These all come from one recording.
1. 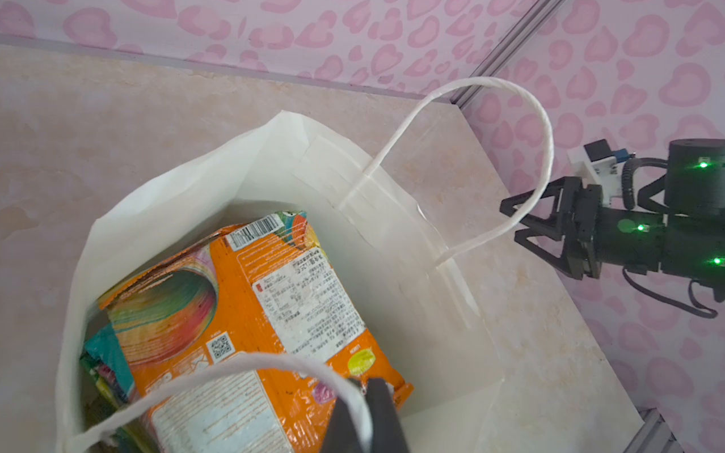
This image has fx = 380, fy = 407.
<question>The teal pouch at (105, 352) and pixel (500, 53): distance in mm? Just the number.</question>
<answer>916</answer>
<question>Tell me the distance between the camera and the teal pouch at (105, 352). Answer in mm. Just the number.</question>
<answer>220</answer>
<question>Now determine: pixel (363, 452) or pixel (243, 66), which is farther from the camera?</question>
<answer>pixel (243, 66)</answer>
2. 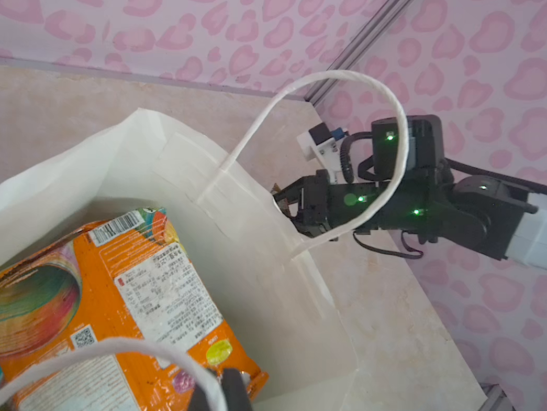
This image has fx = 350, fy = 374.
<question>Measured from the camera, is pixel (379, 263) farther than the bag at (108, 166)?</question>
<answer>Yes</answer>
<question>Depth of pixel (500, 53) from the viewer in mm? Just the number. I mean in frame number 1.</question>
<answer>866</answer>
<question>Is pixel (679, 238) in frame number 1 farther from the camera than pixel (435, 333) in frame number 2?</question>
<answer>No</answer>
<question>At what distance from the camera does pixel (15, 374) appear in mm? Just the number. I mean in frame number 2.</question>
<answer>180</answer>
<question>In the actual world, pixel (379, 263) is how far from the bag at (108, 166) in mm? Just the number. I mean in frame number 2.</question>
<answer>652</answer>
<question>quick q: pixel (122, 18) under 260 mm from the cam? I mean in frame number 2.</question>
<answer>No</answer>
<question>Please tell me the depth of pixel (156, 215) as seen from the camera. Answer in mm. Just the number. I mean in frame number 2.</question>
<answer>238</answer>
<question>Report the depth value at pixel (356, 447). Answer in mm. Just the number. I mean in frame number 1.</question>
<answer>75</answer>
